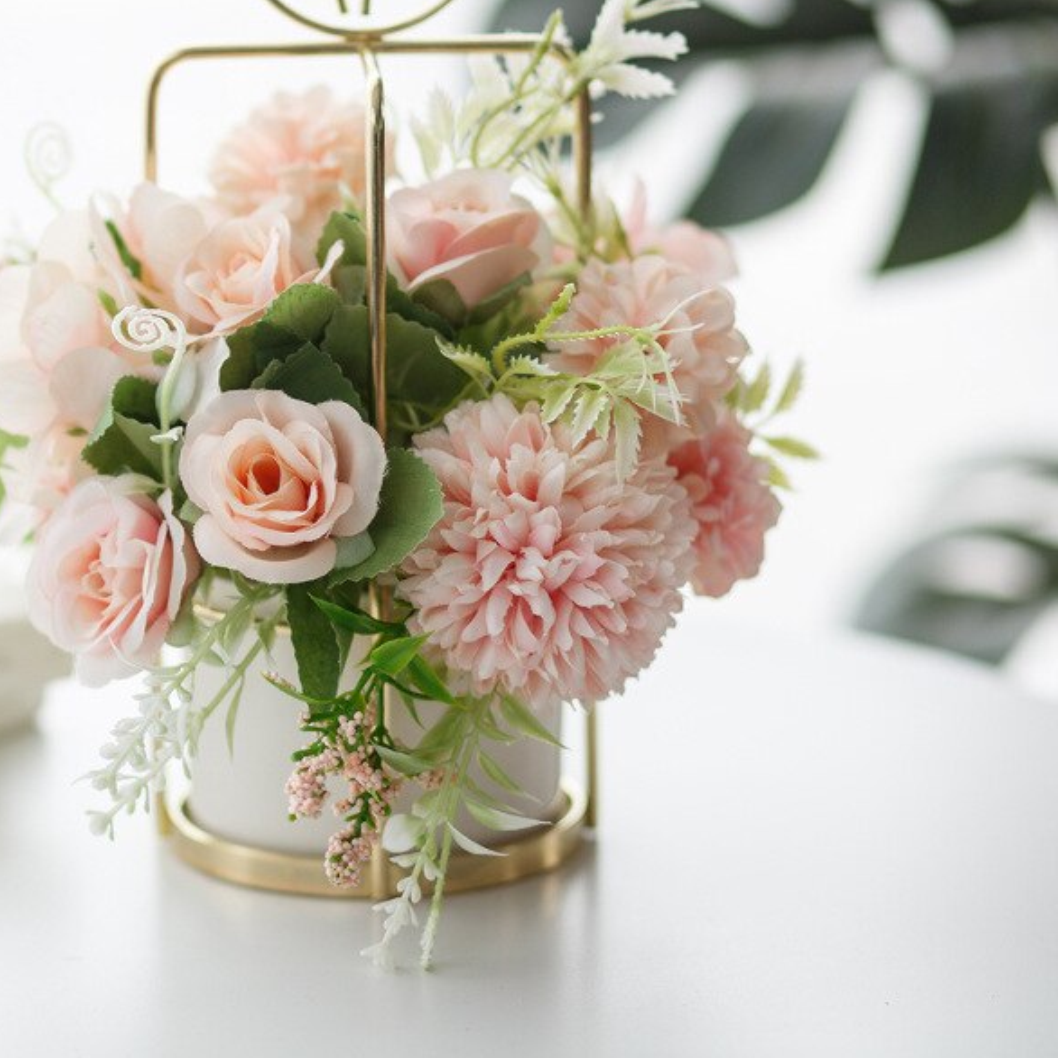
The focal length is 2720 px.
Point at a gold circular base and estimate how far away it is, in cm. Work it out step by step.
Position in the image: (380, 874)
Opposite edges: (177, 856), (575, 853)
Size in the image = sqrt((575 - 177)**2 + (856 - 853)**2) = 398 px
True size ~ 8.6 cm
Distance from the camera = focal length * true size / size in the image = 2720 * 8.6 / 398 = 58.8 cm
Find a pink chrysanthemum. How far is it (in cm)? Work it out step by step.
Position in the image: (544, 555)
Opposite edges: (464, 403), (616, 688)
Size in the image = sqrt((616 - 464)**2 + (688 - 403)**2) = 323 px
True size ~ 6.3 cm
Distance from the camera = focal length * true size / size in the image = 2720 * 6.3 / 323 = 53.1 cm
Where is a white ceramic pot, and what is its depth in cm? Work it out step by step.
Position in the image: (273, 741)
Opposite edges: (197, 762), (558, 780)
Size in the image = sqrt((558 - 197)**2 + (780 - 762)**2) = 361 px
True size ~ 7.8 cm
Distance from the camera = focal length * true size / size in the image = 2720 * 7.8 / 361 = 58.8 cm
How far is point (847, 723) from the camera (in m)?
0.69
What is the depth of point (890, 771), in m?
0.66
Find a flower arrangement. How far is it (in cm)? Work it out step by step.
Position in the image: (363, 524)
Opposite edges: (74, 668), (696, 228)
Size in the image = sqrt((696 - 74)**2 + (668 - 228)**2) = 762 px
True size ~ 15.3 cm
Distance from the camera = focal length * true size / size in the image = 2720 * 15.3 / 762 = 54.6 cm
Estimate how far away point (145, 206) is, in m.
0.56
